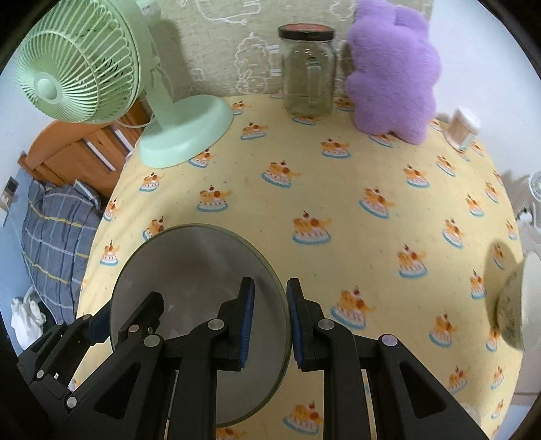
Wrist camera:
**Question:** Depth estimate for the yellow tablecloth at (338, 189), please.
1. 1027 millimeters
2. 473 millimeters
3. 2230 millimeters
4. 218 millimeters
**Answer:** 4

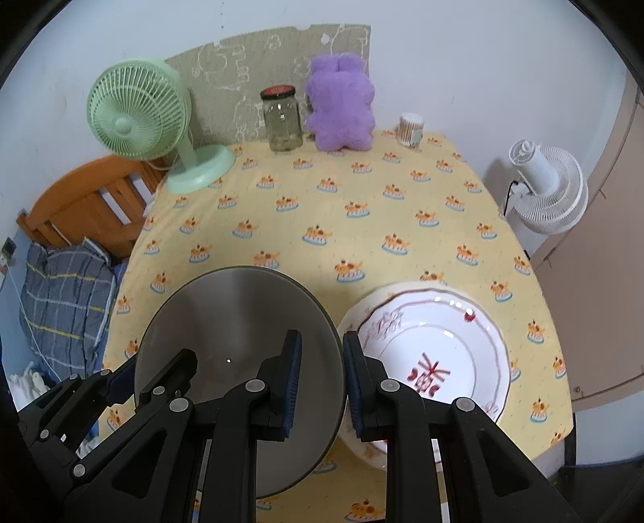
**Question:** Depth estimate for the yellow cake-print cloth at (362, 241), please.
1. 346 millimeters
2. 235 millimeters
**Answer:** 1

